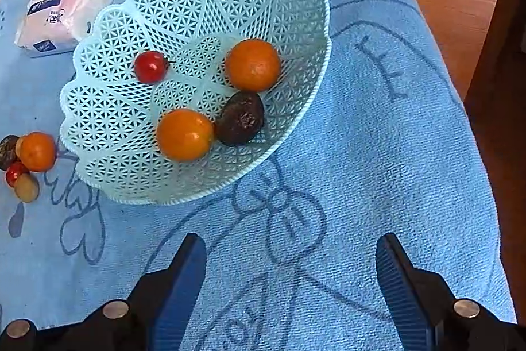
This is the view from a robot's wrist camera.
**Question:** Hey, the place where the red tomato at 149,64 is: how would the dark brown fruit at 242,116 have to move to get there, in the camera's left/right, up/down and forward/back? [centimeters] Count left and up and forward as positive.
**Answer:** [8.4, 4.9, 4.6]

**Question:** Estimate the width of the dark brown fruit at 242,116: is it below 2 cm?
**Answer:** No.

